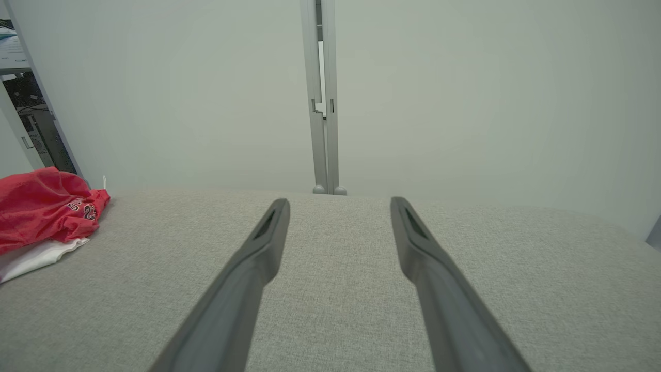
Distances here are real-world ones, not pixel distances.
Q: Determine the distance from the spot at pixel (221, 49) to the spot at pixel (478, 275).
A: I'd say 78.9 cm.
Q: Determine the distance from the spot at pixel (234, 107) to the spot at pixel (371, 207).
A: I'd say 56.1 cm.
Q: Determine the distance from the spot at pixel (151, 204) to the spot at pixel (62, 83).
A: I'd say 80.8 cm.
Q: Estimate how far from the lens the spot at pixel (62, 83) is.
A: About 84.6 cm.
